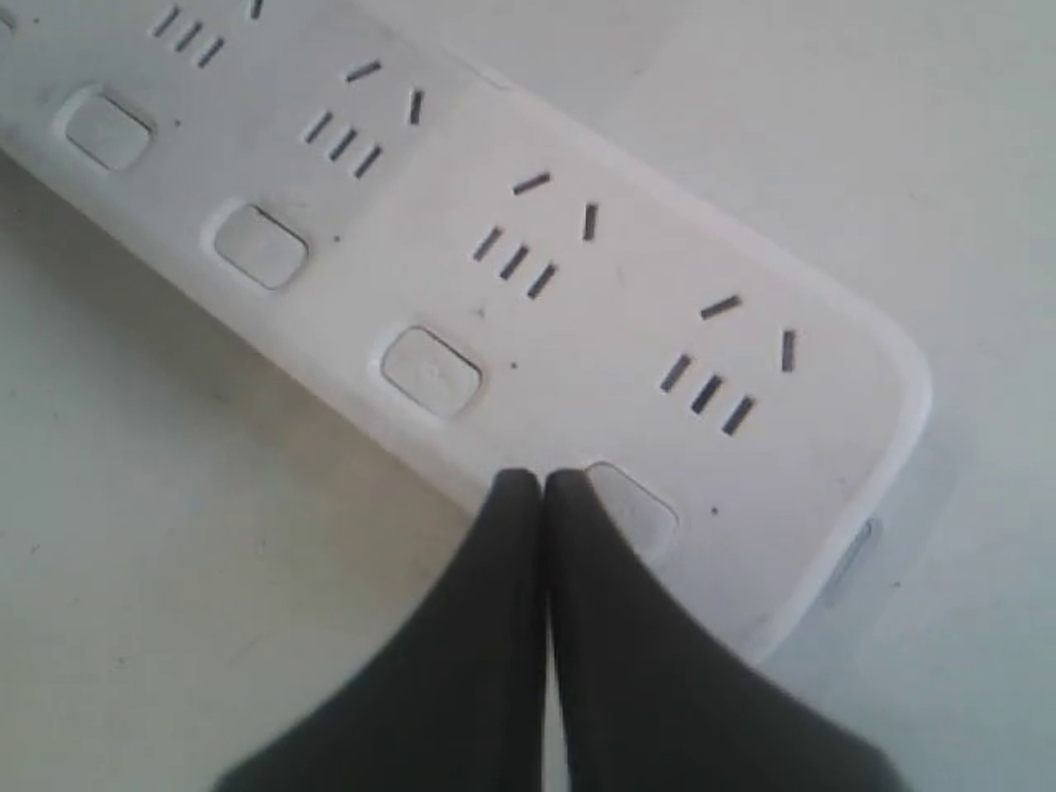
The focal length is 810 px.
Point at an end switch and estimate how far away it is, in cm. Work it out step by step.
Position in the image: (636, 510)
Opposite edges: (589, 468), (671, 549)
Size in the image = √((671 − 589)² + (549 − 468)²) = 115 px
Real size ≈ 1.8 cm
Distance from the camera = focal length × real size ÷ size in the image = 810 × 1.8 ÷ 115 = 12.7 cm
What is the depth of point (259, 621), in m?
0.164
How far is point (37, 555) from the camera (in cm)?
17.3
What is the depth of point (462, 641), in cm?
8.2
